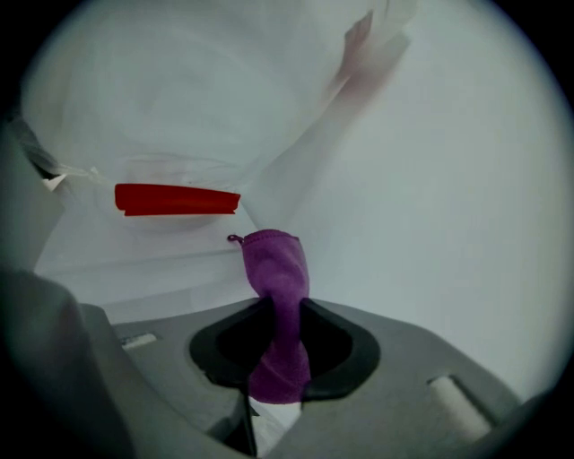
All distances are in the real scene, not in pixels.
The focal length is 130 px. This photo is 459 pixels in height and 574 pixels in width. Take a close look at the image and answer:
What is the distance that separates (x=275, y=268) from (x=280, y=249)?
16 millimetres

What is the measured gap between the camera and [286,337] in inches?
3.52

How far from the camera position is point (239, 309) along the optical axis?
0.075 m

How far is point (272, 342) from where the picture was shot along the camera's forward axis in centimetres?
9.1

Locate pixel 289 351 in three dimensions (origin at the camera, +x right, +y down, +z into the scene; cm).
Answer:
(0.1, 9.9, 8.7)

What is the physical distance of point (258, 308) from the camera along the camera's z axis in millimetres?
80

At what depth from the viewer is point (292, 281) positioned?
10.1 centimetres

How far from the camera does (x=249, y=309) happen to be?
0.250 ft

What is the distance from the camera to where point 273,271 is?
105 millimetres

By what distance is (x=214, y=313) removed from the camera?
0.068 meters

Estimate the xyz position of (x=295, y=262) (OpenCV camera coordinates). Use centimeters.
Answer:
(0.6, 2.7, 10.9)

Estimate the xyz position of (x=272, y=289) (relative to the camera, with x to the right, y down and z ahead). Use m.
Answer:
(-0.013, 0.047, 0.100)

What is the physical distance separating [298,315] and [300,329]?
13 millimetres

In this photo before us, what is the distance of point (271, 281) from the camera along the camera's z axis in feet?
0.336

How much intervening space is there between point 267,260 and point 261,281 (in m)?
0.018
